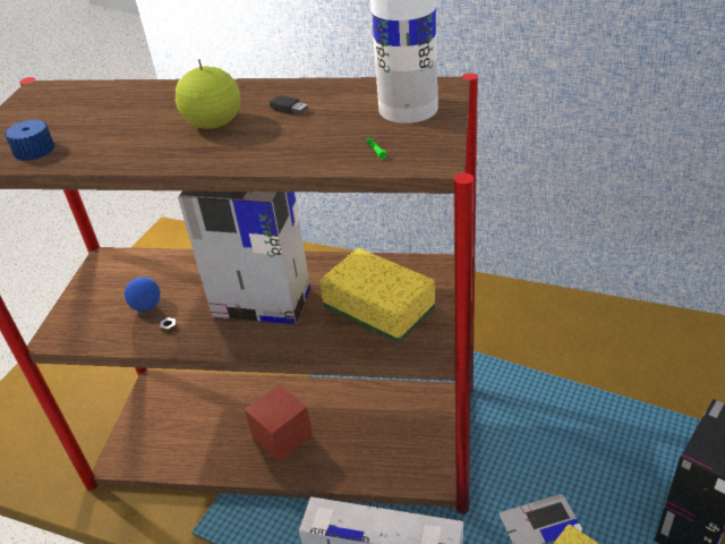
Operator: Give the depth of the ball located at (142, 294) relative to the camera. Answer in millimetres. No need to be exact.
Robot: 856 mm
Operator: Give the depth of the USB stick located at (287, 104) relative to the camera. Answer in millimetres. No need to be exact.
Robot: 726 mm
Operator: Give the depth of the box located at (711, 476) relative to the camera. Answer in millimetres. No need to be exact.
Robot: 750 mm
Operator: Give the depth of the card located at (539, 520) relative to the camera. Answer in millimetres. No need to be exact.
Robot: 901 mm
Operator: Give the depth of point (313, 229) relative to the camera. Answer in millimetres. No need to be exact.
Robot: 1519 mm
Operator: Give the depth of point (45, 535) relative to the camera. Answer in millimetres. No need to be exact.
Robot: 2044 mm
Operator: camera to point (515, 178) distance pls
Answer in millimetres. No need to be exact.
Robot: 1268 mm
Operator: Tell me the distance from the viewpoint to point (138, 370). Answer in millimetres. No need to be exact.
Robot: 1128 mm
